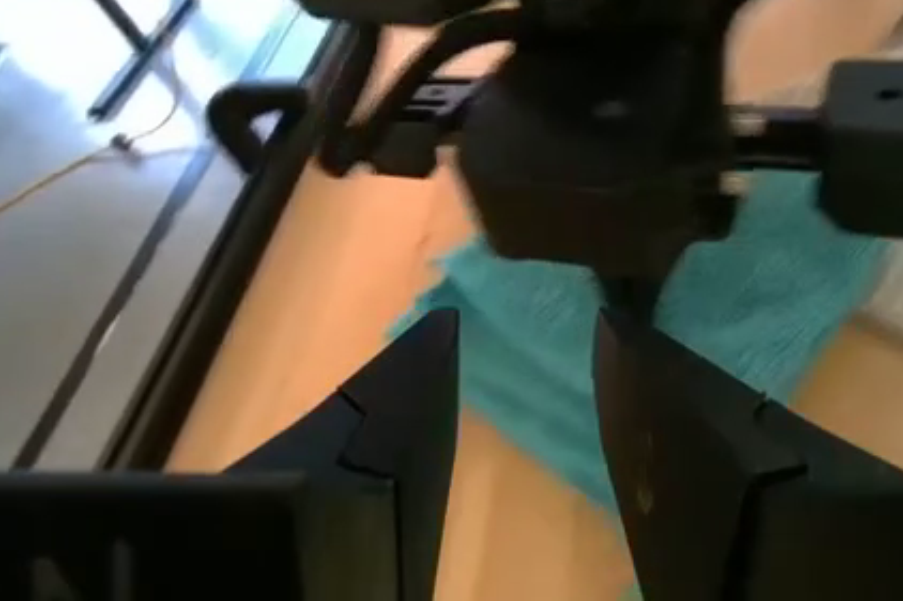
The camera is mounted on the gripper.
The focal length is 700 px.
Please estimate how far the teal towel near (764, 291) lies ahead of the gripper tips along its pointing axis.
About 149 millimetres along the axis.
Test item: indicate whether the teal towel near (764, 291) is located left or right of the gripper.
Easy: right.
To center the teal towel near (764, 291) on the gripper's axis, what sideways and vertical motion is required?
Shift 105 millimetres to the right and 62 millimetres down.
